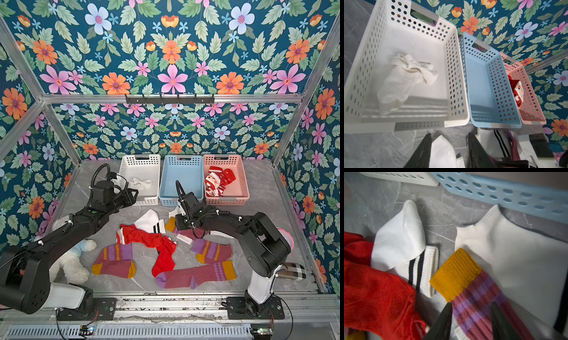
<question>Identify whether the white black-striped sock at pixel (526, 262) is left or right of the gripper in the image. Tell me briefly.</question>
<answer>Right.</answer>
<question>How far ahead along the tool axis is the white black-striped sock at pixel (526, 262) from the TCP in cm? Tell me briefly.</question>
<answer>About 3.0cm along the axis.</answer>
<question>After a 5cm push forward along its pointing axis, is the end effector still shy of the mustard-cuffed maroon sock at pixel (465, 282)?</question>
<answer>no</answer>
<question>What left-right shift would put the TCP in line with the mustard-cuffed maroon sock at pixel (465, 282) in cm? Tell me briefly.</question>
<answer>0.4cm left, approximately.</answer>
<question>Compute the up-down displacement of the white black-striped sock at pixel (526, 262) from the gripper's pointing axis in the gripper's frame. I need it in cm. Tell me briefly.</question>
<answer>Shift 3.1cm up to line up.</answer>
